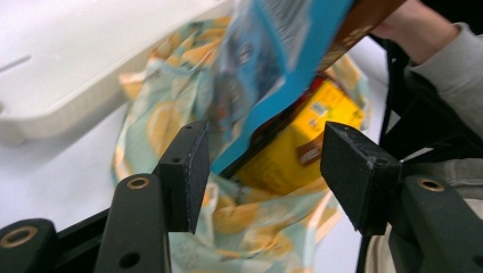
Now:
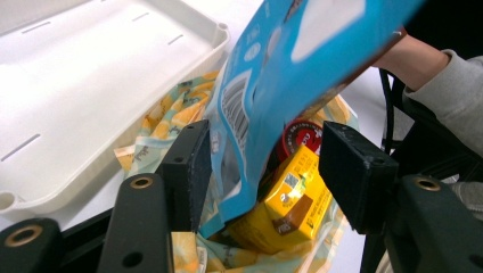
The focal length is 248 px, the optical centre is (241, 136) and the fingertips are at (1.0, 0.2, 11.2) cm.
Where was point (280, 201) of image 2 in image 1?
[308, 126]
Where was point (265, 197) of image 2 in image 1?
[292, 120]
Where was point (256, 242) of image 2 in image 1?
[271, 182]
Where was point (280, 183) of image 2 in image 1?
[307, 110]
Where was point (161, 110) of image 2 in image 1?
[169, 47]
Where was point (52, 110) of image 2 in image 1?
[46, 34]
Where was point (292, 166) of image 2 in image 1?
[318, 96]
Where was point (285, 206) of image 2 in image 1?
[314, 130]
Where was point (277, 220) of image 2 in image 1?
[303, 146]
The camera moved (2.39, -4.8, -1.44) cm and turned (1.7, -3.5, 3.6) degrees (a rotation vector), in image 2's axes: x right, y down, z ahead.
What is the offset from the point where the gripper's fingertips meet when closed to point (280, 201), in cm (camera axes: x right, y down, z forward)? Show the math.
Match in image 1: (308, 126)
Lens distortion: small
With the camera's turn undone = (308, 126) rotated by (-1.7, 3.5, -3.6) degrees = (324, 129)
Parallax in y = 129 − 201 = -72 px
Pixels from centre = 129 − 136 = -7 px
Depth = (focal length × move down − pixels from centre × move ahead) / parallax = (248 × (-4.8) − (-7) × (-1.44)) / (-72) = (-1190.4 − 10.08) / (-72) = -1200.48 / (-72) = 16.7 cm
Right of the camera = (x − centre x) × depth / focal length = (280 − 241) × 16.7 / 248 = 2.6 cm
Down from the camera = (y − centre y) × depth / focal length = (201 − 136) × 16.7 / 248 = 4.4 cm
Offset = (right, down, depth) − fingertips = (2.6, 4.4, 16.7) − (1.0, 0.2, 11.2) = (1.6, 4.2, 5.5) cm
If I closed now, would that point be between the fingertips? no
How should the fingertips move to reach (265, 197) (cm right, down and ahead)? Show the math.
Match in image 1: (292, 120)
Lens distortion: small
With the camera's turn undone = (292, 120) rotated by (-1.7, 3.5, -3.6) degrees = (307, 124)
Parallax in y = 124 − 197 = -73 px
Pixels from centre = 124 − 136 = -12 px
Depth = (focal length × move down − pixels from centre × move ahead) / parallax = (248 × (-4.8) − (-12) × (-1.44)) / (-73) = (-1190.4 − 17.28) / (-73) = -1207.68 / (-73) = 16.5 cm
Right of the camera = (x − centre x) × depth / focal length = (265 − 241) × 16.5 / 248 = 1.6 cm
Down from the camera = (y − centre y) × depth / focal length = (197 − 136) × 16.5 / 248 = 4.1 cm
Offset = (right, down, depth) − fingertips = (1.6, 4.1, 16.5) − (1.0, 0.2, 11.2) = (0.6, 3.9, 5.3) cm
If I closed now, would that point be between the fingertips? no
